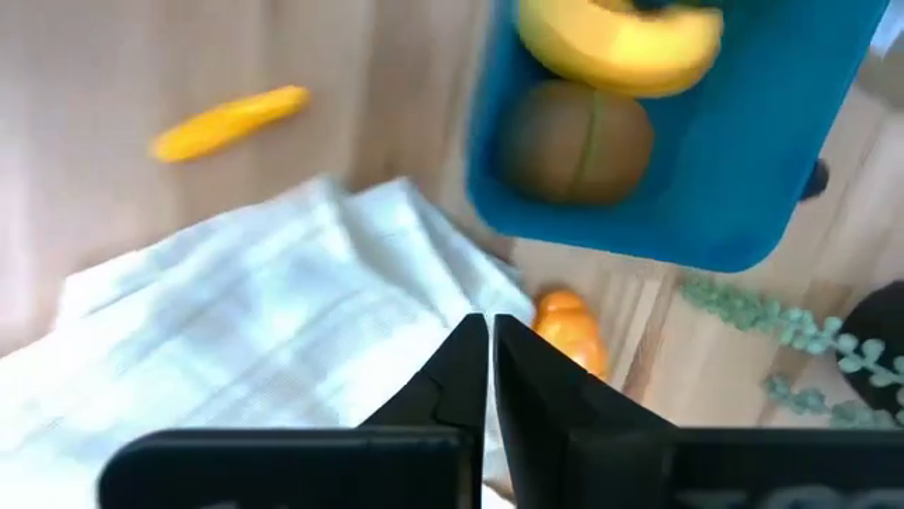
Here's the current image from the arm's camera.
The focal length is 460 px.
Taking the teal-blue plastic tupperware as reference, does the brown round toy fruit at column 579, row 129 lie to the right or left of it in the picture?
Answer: Left
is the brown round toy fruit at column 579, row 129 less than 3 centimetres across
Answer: Nope
